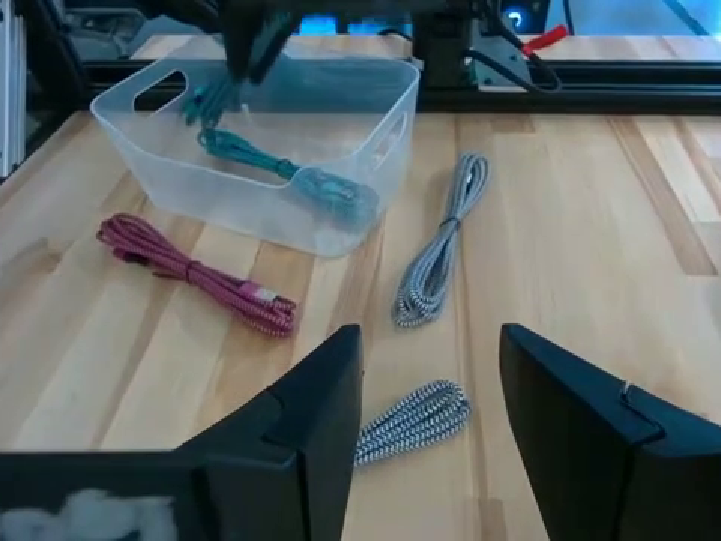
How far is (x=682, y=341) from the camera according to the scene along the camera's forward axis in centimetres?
26.4

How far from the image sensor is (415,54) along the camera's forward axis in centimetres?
43.8

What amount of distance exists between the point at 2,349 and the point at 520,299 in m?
0.309

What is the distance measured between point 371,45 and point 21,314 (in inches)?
17.20

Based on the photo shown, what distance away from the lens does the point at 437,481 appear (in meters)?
0.225

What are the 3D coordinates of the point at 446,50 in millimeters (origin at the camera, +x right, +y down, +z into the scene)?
(77, -194, 423)

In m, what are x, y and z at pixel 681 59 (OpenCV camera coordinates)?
(0.332, -0.219, 0.477)

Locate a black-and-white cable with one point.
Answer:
[413, 418]

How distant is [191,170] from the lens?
1.052ft

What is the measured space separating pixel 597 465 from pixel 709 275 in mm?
300

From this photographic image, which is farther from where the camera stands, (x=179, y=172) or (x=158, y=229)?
(x=158, y=229)

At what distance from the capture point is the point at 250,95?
0.459 m

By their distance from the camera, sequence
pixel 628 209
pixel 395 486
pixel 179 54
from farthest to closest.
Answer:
pixel 179 54, pixel 628 209, pixel 395 486

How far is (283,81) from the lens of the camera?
1.479 ft

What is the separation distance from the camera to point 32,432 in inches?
10.27

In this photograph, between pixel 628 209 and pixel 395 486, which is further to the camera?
pixel 628 209

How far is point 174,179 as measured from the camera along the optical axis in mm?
338

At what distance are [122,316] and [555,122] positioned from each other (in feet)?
1.248
